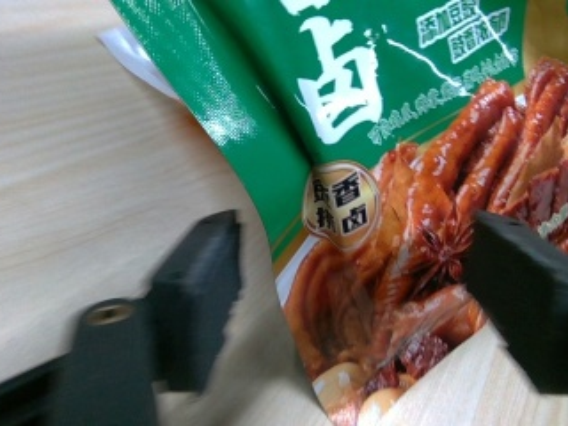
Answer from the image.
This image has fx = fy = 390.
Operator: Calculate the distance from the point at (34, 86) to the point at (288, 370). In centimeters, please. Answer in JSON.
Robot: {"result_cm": 15.9}
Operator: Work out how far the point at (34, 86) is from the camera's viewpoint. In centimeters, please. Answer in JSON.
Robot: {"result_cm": 17.5}
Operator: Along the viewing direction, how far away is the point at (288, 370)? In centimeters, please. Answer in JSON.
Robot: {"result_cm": 13.9}
